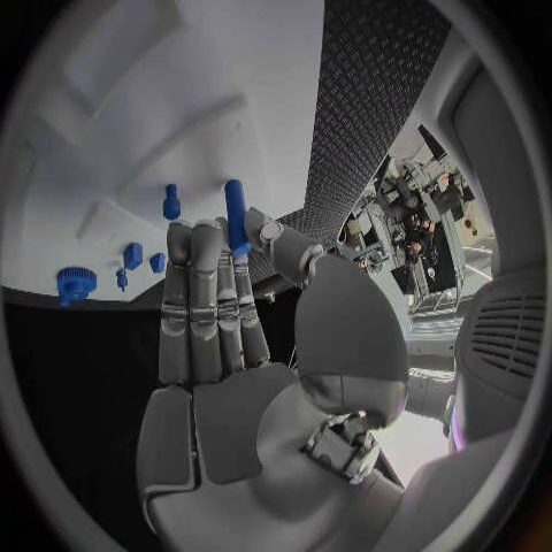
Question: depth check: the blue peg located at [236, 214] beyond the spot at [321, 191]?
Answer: no

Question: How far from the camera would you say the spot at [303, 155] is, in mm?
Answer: 129mm

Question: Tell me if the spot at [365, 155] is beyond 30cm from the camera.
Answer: no

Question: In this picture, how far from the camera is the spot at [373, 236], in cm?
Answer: 115.9cm

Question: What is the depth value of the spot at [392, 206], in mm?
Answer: 1627mm

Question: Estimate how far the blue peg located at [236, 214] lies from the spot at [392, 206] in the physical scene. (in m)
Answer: 2.352m

